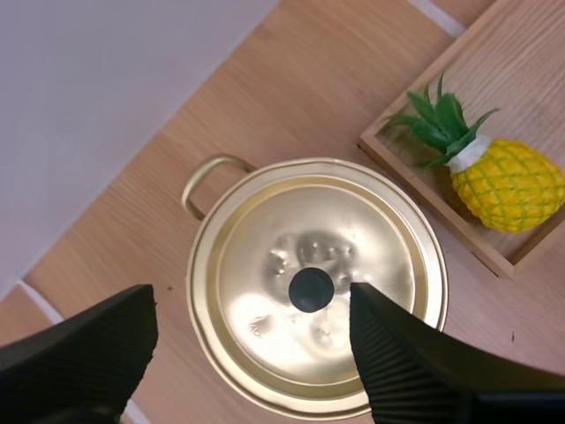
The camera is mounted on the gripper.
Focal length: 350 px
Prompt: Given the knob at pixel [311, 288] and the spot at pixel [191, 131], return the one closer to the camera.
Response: the knob at pixel [311, 288]

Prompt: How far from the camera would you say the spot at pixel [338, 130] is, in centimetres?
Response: about 26.7 cm

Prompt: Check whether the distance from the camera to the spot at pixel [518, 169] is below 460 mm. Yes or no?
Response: yes

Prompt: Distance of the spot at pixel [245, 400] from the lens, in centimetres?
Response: about 27.2 cm

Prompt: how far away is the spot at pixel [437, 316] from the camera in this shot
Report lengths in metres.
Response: about 0.191 m

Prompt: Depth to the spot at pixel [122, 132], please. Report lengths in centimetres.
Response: about 28.1 cm

